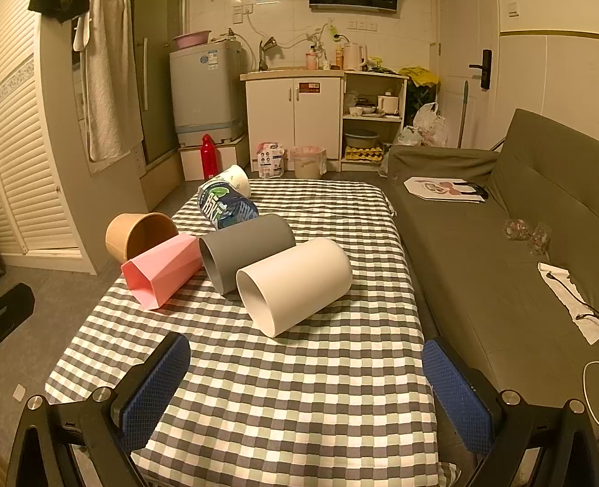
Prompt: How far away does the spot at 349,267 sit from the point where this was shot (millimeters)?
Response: about 275 mm

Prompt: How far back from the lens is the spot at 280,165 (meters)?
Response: about 2.037 m

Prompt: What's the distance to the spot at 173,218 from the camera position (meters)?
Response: about 0.481 m

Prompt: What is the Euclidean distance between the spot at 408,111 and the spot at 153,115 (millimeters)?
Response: about 1906 mm

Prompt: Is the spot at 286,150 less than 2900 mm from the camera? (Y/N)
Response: Y

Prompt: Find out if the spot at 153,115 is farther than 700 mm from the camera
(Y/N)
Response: Y

